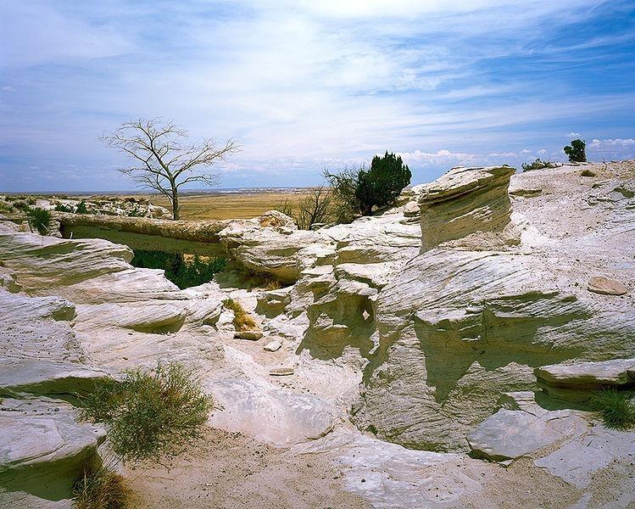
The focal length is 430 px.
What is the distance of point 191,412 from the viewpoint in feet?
22.4

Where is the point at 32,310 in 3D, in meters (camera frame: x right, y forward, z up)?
(-5.46, 8.21, -1.08)

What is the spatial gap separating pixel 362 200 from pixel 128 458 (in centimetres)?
2108

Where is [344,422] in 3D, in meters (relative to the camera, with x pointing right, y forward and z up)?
(0.53, 8.45, -3.32)

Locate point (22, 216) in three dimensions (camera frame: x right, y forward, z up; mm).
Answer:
(-12698, 18438, 1624)

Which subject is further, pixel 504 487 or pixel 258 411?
pixel 258 411

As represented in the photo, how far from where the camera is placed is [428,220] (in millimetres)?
11695

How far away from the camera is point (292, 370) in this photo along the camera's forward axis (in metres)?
11.1

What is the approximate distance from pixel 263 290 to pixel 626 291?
12.6m

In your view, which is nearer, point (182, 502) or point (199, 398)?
point (182, 502)

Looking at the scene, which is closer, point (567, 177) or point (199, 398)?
point (199, 398)

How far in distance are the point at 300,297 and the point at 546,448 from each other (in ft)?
32.3

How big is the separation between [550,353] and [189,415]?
226 inches

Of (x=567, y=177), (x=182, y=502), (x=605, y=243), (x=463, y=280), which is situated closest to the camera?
(x=182, y=502)

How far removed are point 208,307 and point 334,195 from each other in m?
17.7

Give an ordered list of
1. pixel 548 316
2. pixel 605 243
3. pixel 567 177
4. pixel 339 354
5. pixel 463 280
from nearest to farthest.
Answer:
pixel 548 316 < pixel 463 280 < pixel 605 243 < pixel 339 354 < pixel 567 177

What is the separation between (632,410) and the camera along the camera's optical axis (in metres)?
5.48

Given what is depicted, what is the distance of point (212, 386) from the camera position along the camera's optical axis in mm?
8344

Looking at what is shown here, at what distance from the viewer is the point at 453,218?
11.2 metres

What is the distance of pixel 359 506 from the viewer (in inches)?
194

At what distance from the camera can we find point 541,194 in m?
17.5

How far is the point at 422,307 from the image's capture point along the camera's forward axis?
28.0ft

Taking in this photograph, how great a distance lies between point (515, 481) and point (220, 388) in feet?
17.4
